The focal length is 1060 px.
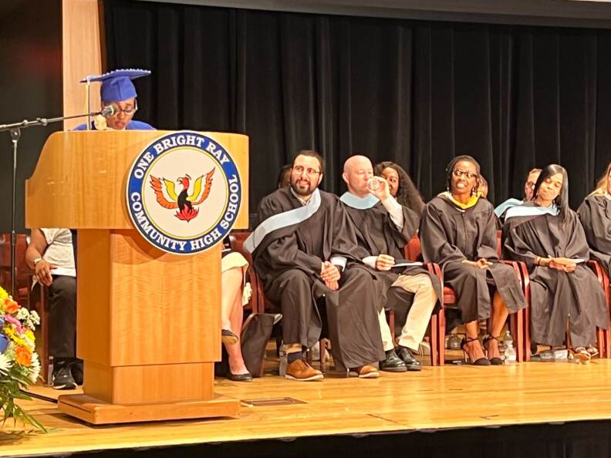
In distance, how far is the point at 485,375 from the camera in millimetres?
5535

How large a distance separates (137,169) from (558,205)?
3.77 metres

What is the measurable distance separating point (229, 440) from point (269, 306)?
2602 mm

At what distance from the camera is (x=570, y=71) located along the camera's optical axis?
8.75 metres

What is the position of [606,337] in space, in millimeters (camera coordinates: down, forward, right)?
(653, 6477, 1816)

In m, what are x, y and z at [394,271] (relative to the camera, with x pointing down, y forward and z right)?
(0.25, 6.14, 0.51)

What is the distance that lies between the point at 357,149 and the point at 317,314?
9.27 feet

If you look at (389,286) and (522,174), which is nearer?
(389,286)

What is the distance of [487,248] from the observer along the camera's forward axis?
6447 mm

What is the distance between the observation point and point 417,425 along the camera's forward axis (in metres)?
3.67

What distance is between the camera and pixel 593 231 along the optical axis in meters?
6.81

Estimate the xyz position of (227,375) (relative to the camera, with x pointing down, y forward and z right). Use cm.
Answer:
(76, 550, -41)

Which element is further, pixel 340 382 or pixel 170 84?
pixel 170 84

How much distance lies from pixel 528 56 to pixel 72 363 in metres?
4.91

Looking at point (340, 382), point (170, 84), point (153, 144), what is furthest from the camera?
point (170, 84)

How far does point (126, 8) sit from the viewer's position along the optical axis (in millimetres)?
7161

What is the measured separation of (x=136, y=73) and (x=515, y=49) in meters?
5.17

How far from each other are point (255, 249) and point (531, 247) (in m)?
1.87

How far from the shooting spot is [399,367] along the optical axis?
5748mm

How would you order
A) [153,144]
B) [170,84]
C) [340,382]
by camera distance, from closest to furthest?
[153,144]
[340,382]
[170,84]

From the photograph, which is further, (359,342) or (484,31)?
(484,31)

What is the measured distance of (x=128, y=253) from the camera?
3.68 m

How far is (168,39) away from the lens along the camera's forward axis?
7347 millimetres
